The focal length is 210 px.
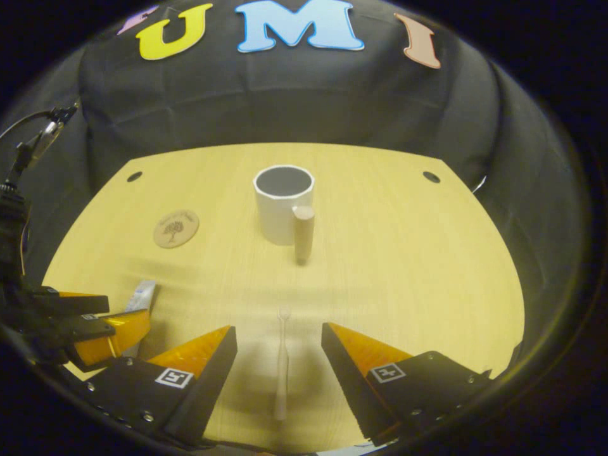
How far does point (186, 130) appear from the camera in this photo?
0.547 m

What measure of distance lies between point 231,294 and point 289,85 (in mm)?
601

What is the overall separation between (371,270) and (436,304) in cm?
12.3

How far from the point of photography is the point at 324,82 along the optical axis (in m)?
0.434

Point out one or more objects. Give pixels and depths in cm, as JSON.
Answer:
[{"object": "toothbrush", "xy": [281, 367], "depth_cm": 17.6}]

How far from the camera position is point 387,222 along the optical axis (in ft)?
1.122

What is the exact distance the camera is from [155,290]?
8.84 inches

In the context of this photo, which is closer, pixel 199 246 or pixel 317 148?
pixel 199 246

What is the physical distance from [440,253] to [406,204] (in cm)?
13.5

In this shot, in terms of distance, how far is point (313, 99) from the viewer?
1.575 ft

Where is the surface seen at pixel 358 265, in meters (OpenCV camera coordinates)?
(0.078, 0.059, 0.280)

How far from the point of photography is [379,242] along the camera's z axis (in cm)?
31.1

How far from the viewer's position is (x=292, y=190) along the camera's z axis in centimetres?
30.5

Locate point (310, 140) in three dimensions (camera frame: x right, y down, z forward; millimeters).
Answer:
(28, -310, 589)

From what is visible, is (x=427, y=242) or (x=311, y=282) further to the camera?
(x=427, y=242)

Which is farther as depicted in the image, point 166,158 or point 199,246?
point 166,158

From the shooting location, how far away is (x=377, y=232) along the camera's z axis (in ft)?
1.064

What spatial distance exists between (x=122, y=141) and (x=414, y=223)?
104.6cm
